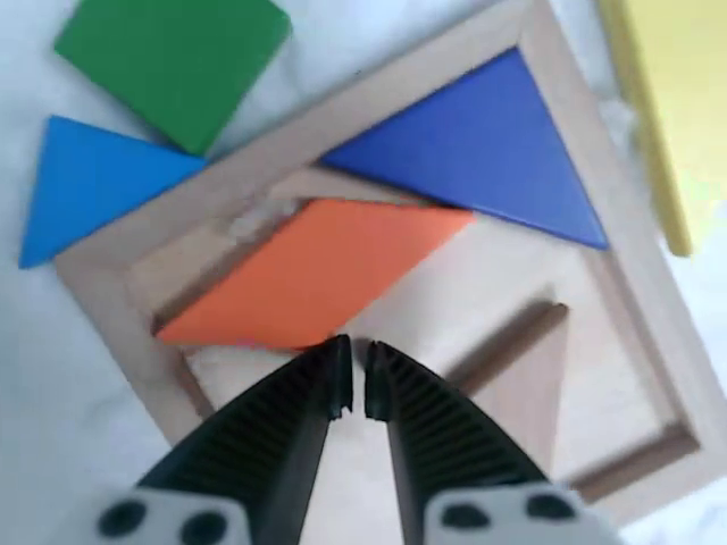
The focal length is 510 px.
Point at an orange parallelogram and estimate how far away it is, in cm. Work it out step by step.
Pixel: (312, 274)
Endpoints: (277, 229), (348, 319)
Span in pixels = √((348 - 277)² + (319 - 229)²) = 115 px
Real span ≈ 2.6 cm
Depth = focal length × real span / span in pixels = 510 × 2.6 / 115 = 11.5 cm
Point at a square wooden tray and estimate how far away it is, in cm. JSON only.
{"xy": [636, 243], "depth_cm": 11.7}
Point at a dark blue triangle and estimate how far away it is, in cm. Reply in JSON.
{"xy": [483, 149], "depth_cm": 11.1}
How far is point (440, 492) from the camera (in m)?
0.078
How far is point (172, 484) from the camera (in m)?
0.080
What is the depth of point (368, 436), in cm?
13.2
